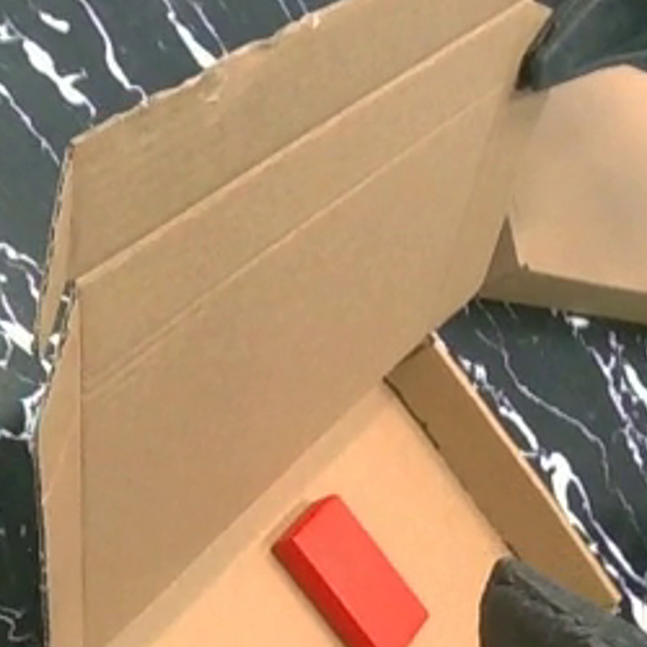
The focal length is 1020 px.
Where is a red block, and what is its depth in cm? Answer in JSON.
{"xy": [327, 552], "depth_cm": 35.1}
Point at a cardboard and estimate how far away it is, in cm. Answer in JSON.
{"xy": [632, 229], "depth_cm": 48.9}
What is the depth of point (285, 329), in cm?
26.4
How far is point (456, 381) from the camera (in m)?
0.395
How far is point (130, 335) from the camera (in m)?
0.198
